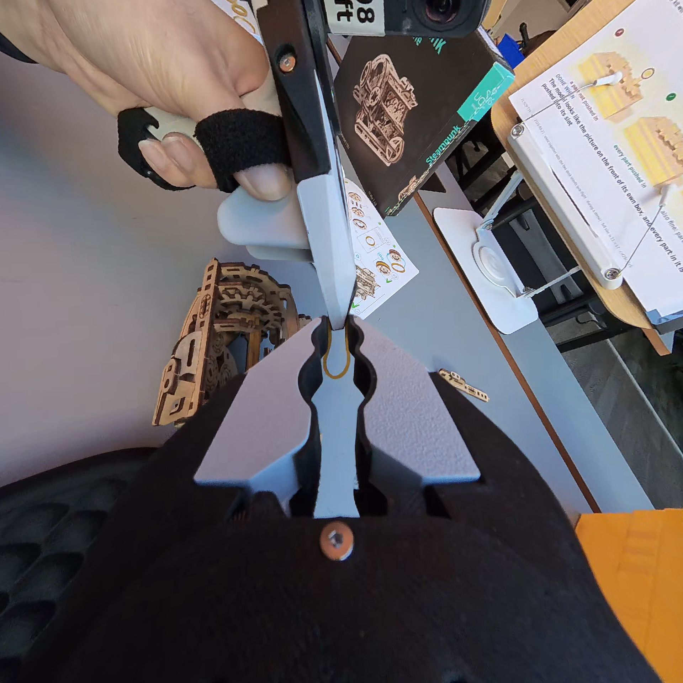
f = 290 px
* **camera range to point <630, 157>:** 29.1 cm
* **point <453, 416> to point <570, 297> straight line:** 141.3 cm
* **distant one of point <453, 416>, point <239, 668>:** point <453, 416>
